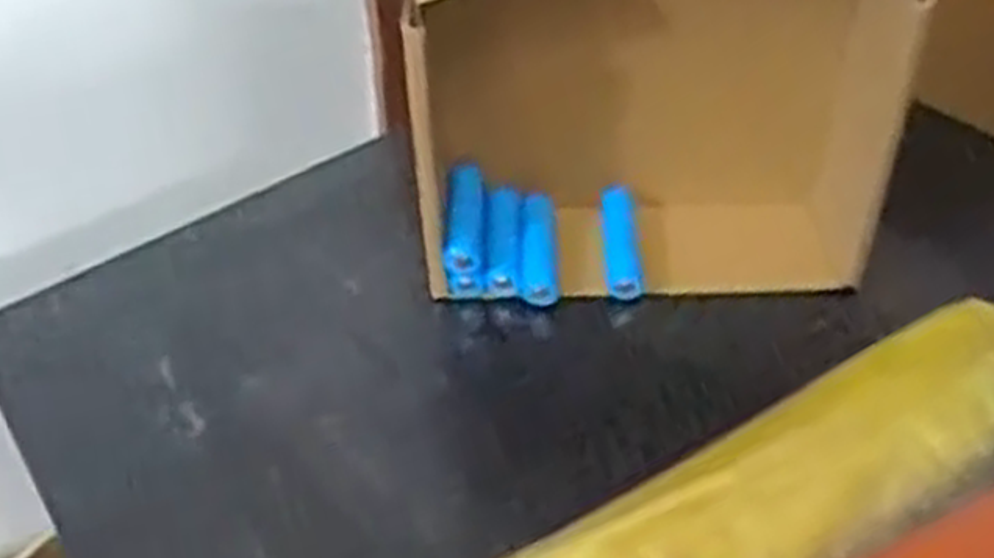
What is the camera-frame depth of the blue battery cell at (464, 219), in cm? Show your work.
Opposite edges: (467, 163), (460, 290)
Actual size across the view ≈ 5.0 cm
Size in the image = √((467 - 460)² + (290 - 163)²) = 127 px
Focal length ≈ 1240 px
Depth = focal length × actual size / size in the image = 1240 × 5.0 / 127 = 48.8 cm
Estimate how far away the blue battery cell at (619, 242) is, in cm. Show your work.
Opposite edges: (614, 185), (627, 301)
Actual size across the view ≈ 4.6 cm
Size in the image = √((627 - 614)² + (301 - 185)²) = 117 px
Depth = focal length × actual size / size in the image = 1240 × 4.6 / 117 = 48.8 cm
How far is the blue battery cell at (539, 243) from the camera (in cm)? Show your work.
Opposite edges: (540, 193), (539, 307)
Actual size across the view ≈ 4.5 cm
Size in the image = √((540 - 539)² + (307 - 193)²) = 114 px
Depth = focal length × actual size / size in the image = 1240 × 4.5 / 114 = 48.9 cm
